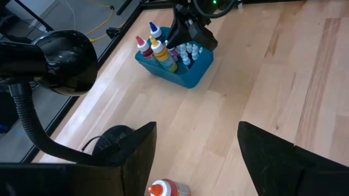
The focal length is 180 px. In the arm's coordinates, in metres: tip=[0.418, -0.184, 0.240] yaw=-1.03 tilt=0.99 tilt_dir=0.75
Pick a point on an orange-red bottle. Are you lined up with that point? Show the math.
Orange-red bottle: at (166, 188)
Going straight down, the gripper lands at: (227, 189)
Offset right in the image: about -0.076 m
Offset up in the image: about -0.007 m
Image right, in the arm's axes = (cos(yaw), sin(yaw)) = (cos(-1.03), sin(-1.03)) = (0.515, -0.857)
Image up, in the arm's axes = (-sin(yaw), cos(yaw)) = (0.857, 0.515)
Move = offset right * image right + offset up * image up = -0.076 * (0.515, -0.857) + (-0.007) * (0.857, 0.515) = (-0.045, 0.062) m
New position = tip + move = (0.418, -0.184) + (-0.045, 0.062) = (0.373, -0.122) m
Distance to move = sqrt((-0.045)^2 + 0.062^2) = 0.077 m
Lined up (within 0.02 m)? 0.077 >= 0.02, so no
